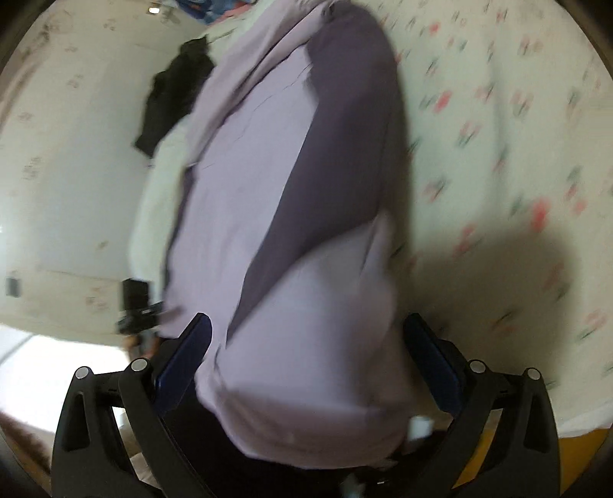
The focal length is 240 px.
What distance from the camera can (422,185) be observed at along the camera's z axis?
0.131m

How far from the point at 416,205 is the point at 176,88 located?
0.975 metres

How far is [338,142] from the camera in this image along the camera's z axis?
0.124m

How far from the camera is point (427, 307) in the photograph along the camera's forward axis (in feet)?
0.399

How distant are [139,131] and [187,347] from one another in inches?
50.80

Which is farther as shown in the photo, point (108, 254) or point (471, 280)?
point (108, 254)

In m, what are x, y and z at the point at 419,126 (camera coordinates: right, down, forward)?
(0.079, -0.083, 0.131)

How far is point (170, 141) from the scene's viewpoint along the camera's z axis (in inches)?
27.96

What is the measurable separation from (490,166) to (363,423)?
15.1 cm

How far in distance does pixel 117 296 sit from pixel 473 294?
4.180 ft

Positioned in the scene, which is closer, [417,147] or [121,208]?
[417,147]

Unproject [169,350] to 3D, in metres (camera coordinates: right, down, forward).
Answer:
(-0.055, 0.042, 0.079)

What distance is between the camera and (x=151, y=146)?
0.838m

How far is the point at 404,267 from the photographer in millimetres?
135

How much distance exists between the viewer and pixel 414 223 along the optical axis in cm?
13.4

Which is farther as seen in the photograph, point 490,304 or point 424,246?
point 424,246

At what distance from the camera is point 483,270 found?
0.100 meters
